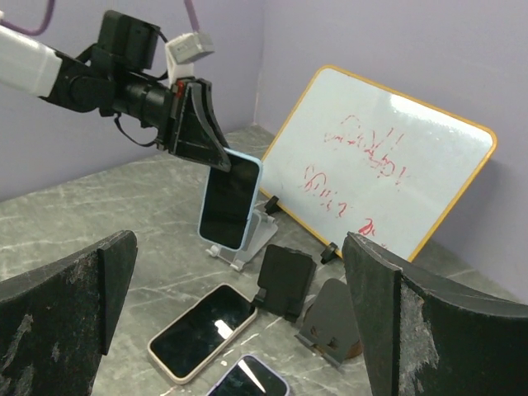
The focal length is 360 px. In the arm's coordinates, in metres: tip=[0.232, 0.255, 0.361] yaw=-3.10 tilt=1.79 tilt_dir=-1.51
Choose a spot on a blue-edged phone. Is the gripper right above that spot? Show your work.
Blue-edged phone: pixel (250, 379)
Spot straight below the gripper: below the image
Gap right in the image ≈ 0.025 m
Gap up in the image ≈ 0.108 m
Image right, in the arm's axes = (cos(yaw), sin(yaw)) = (cos(-3.10), sin(-3.10)) = (-0.999, -0.042)
Image up, in the arm's axes = (-sin(yaw), cos(yaw)) = (0.042, -0.999)
Move = gap right * image right + gap up * image up = 0.025 * (-0.999, -0.042) + 0.108 * (0.042, -0.999) = (-0.020, -0.109) m
New position = tip + move = (0.232, 0.255) + (-0.020, -0.109) = (0.212, 0.146) m
Distance to move = sqrt((-0.020)^2 + (-0.109)^2) = 0.111 m
Lined up (within 0.02 m)? 0.111 >= 0.02, so no
